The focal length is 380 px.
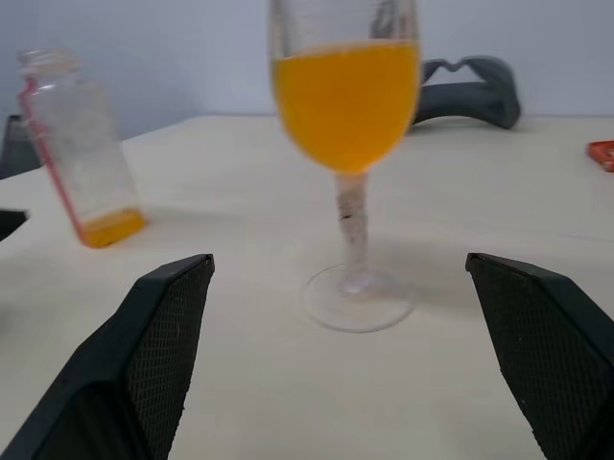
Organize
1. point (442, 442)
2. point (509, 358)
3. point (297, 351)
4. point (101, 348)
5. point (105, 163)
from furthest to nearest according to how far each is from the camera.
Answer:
point (105, 163) > point (297, 351) > point (442, 442) > point (509, 358) > point (101, 348)

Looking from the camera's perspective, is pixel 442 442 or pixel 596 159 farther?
pixel 596 159

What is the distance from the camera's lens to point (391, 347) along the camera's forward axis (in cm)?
19.3

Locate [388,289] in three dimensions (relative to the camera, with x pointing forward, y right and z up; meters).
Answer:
(0.235, 0.057, -0.037)

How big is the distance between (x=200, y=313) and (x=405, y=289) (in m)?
0.168

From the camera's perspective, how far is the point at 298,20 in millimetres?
145

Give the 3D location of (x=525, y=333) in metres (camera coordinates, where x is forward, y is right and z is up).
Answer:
(0.077, 0.047, -0.021)

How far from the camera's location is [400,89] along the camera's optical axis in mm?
161

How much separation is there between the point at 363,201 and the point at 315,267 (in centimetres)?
7.8

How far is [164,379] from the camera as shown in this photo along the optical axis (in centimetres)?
6.8

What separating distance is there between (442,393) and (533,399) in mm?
97

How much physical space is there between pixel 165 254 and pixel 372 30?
0.238 metres

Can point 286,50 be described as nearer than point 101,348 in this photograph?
No

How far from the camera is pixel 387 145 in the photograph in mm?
175

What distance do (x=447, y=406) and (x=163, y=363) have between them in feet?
0.425

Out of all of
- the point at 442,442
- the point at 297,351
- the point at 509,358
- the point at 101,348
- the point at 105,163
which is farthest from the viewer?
the point at 105,163

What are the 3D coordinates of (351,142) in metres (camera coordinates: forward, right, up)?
(0.167, 0.024, 0.040)

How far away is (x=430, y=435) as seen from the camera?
14.1 centimetres

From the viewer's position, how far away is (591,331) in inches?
2.41

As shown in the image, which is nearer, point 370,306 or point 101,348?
point 101,348

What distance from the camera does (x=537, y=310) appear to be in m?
0.073

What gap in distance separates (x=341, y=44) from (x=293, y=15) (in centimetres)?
2.2

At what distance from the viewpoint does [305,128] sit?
168mm
